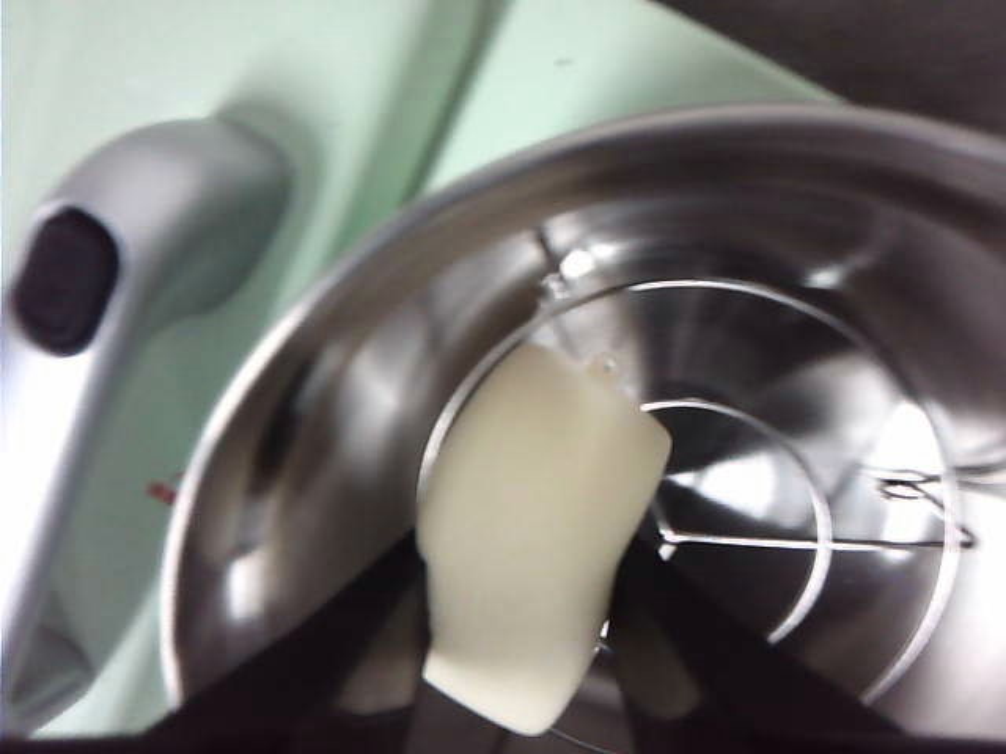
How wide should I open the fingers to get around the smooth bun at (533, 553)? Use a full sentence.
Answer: For the smooth bun at (533, 553), the width is 3.0 centimeters.
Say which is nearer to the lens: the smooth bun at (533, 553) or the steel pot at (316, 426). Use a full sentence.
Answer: Out of the smooth bun at (533, 553) and the steel pot at (316, 426), closest to the camera is the smooth bun.
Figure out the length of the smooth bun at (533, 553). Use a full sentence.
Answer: Based on the photo, the length of the smooth bun at (533, 553) is estimated at 5.3 centimeters.
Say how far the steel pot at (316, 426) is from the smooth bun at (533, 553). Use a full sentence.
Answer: The segment joining the steel pot at (316, 426) and the smooth bun at (533, 553) has a length of 4.8 centimeters.
